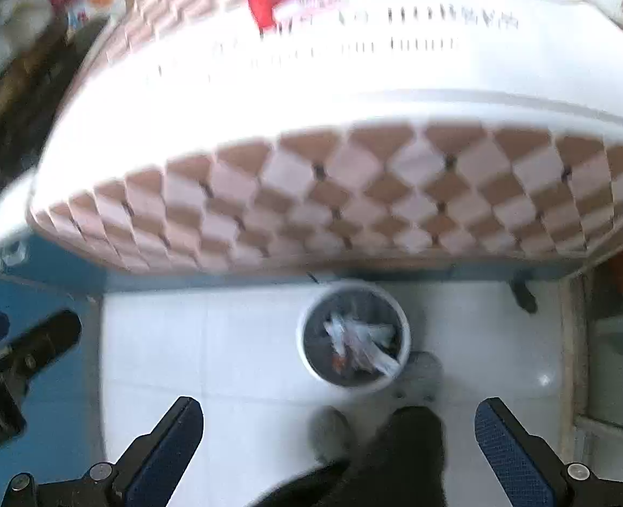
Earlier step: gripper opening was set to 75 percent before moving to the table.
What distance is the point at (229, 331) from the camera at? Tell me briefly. Around 109.7 cm.
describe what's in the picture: A view down past the edge of a table with a brown and pink diamond-patterned cover, showing a person's legs and feet by a round bin on a tiled floor, with gripper fingers at the bottom of the frame.
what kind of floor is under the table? It's a shiny white tiled floor.
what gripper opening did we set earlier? It was set to 75 percent.
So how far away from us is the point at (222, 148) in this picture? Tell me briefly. 28.3 cm, roughly.
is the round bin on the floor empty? No, there's some trash in it.
